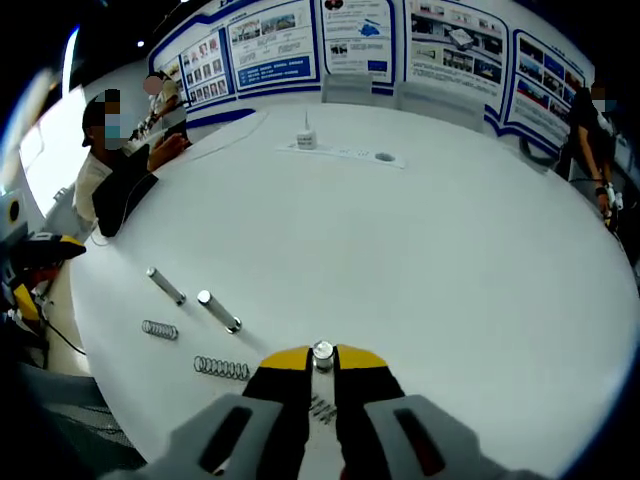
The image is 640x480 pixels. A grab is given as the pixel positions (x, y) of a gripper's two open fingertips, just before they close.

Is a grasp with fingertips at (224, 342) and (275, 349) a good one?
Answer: No

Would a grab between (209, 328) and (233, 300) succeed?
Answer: Yes

